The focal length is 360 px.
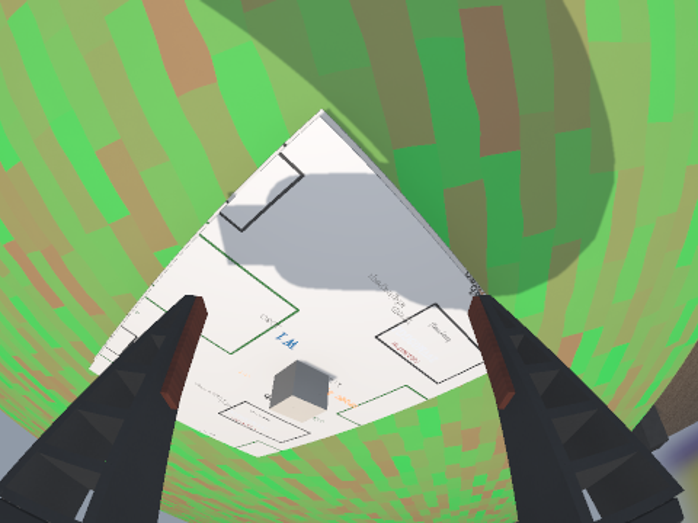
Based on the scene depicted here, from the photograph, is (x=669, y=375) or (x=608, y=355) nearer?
(x=608, y=355)

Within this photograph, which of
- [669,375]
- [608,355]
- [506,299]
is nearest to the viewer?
[506,299]

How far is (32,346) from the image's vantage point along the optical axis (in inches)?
7.92

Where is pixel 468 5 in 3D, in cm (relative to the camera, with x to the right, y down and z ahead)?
(3.6, -7.6, 8.4)

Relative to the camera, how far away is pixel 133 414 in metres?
0.058

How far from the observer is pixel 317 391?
16.7cm

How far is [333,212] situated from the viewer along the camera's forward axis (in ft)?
0.391

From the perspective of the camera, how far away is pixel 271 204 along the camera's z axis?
0.117 m

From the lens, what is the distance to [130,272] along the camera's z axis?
15.0 cm

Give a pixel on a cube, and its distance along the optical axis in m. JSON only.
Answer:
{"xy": [300, 392], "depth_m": 0.159}

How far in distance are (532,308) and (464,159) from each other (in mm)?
91

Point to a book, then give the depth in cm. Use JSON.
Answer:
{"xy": [313, 298], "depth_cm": 14.4}

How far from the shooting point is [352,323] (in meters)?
0.153

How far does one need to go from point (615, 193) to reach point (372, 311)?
11.7 centimetres

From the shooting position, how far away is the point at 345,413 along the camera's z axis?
205mm

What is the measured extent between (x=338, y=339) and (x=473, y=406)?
0.126 meters

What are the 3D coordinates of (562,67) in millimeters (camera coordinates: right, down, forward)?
(71, -64, 93)

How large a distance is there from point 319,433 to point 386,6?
24.0 cm

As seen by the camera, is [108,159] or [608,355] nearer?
[108,159]
